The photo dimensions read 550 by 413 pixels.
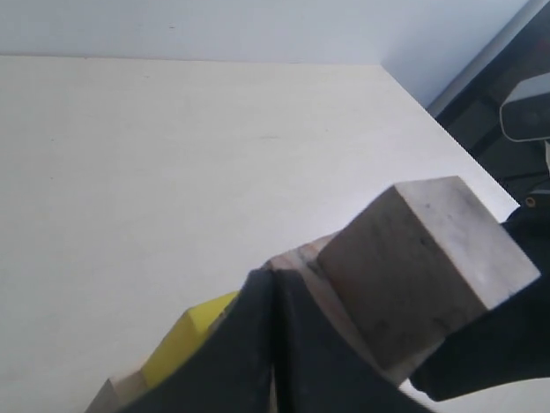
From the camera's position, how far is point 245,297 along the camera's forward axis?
0.322 feet

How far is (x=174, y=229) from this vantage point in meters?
0.362

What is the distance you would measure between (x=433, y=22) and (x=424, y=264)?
2.928ft

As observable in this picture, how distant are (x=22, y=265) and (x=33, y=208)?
4.6cm

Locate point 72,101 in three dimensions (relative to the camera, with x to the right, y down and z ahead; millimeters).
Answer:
(-183, -95, 391)

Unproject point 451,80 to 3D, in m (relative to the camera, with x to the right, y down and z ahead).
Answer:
(0.503, -0.358, 1.233)

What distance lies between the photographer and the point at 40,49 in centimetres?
40.8

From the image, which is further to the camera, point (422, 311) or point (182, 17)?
point (182, 17)

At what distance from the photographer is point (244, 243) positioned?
1.289ft

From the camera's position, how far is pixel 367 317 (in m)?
0.129

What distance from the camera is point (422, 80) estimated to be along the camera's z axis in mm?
1104

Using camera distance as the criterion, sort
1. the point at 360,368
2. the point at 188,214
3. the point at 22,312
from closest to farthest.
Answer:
the point at 360,368
the point at 22,312
the point at 188,214

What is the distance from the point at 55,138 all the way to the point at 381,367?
32.6 cm

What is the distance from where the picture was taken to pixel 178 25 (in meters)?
0.481

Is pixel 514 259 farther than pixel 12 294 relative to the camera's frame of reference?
No

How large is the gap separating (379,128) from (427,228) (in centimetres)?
61.5

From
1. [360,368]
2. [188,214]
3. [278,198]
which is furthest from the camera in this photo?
[278,198]

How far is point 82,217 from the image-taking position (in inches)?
12.78

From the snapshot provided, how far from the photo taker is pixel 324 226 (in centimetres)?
46.8

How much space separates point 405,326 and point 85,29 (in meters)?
0.422

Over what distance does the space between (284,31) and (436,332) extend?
1.848 ft

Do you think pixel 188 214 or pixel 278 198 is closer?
pixel 188 214

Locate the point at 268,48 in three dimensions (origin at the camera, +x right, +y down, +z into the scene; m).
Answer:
(-0.009, -0.226, 0.613)
